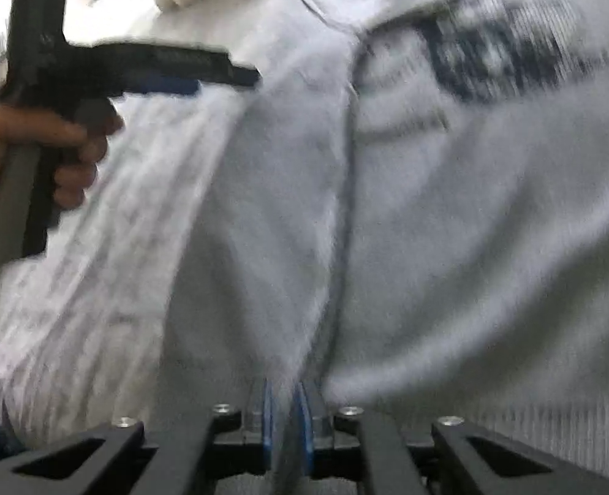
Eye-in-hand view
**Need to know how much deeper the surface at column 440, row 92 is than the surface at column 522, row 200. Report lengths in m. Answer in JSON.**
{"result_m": 0.065}

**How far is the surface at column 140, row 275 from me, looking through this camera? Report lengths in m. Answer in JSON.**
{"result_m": 0.303}

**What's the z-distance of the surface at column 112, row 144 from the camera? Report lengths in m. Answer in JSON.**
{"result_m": 0.458}

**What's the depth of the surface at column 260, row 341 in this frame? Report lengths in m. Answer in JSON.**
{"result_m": 0.212}

